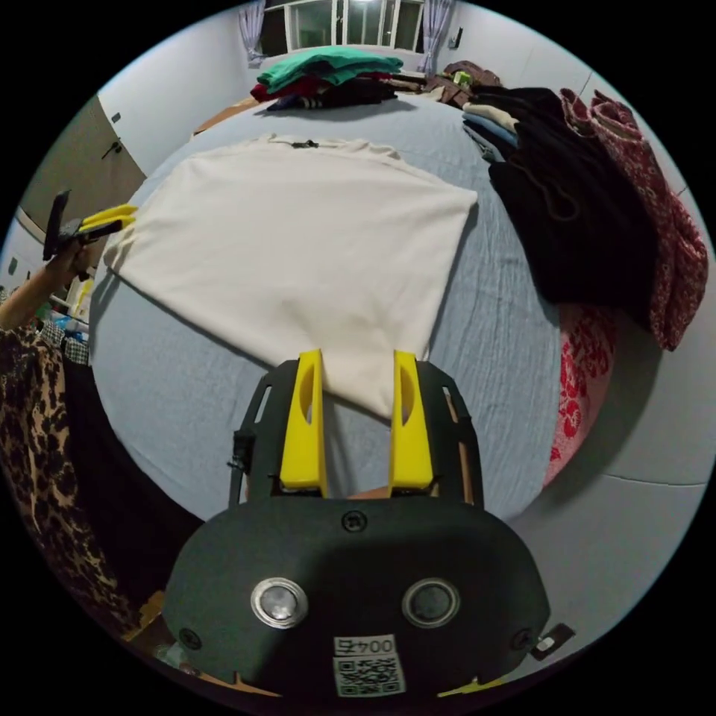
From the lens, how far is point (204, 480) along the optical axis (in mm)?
170

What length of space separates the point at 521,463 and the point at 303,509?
26.1 cm

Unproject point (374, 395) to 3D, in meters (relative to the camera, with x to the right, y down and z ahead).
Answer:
(0.013, 0.028, 0.186)

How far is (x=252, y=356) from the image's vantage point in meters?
0.193

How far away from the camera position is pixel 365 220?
0.711 feet

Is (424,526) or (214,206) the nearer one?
(424,526)

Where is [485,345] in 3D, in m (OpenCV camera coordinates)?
(0.140, -0.021, 0.205)

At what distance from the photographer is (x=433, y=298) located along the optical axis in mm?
204

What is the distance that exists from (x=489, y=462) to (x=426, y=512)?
19.5 cm

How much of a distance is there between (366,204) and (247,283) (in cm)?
17.7

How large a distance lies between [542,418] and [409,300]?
0.222 meters

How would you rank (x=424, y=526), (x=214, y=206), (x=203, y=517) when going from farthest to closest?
(x=214, y=206)
(x=203, y=517)
(x=424, y=526)

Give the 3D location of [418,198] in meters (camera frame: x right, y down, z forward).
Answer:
(0.080, -0.230, 0.227)

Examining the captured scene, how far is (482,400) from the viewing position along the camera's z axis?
7.69 inches

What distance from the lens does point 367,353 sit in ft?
0.635

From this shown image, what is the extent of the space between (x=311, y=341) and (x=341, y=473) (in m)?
0.129

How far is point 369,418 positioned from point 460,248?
0.236m

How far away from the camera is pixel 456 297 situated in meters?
0.213

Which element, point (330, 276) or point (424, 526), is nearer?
point (424, 526)

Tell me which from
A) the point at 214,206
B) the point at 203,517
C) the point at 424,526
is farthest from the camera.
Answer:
the point at 214,206

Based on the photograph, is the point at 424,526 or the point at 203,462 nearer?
the point at 424,526

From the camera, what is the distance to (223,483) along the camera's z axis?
17.1cm

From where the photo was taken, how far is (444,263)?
8.25 inches
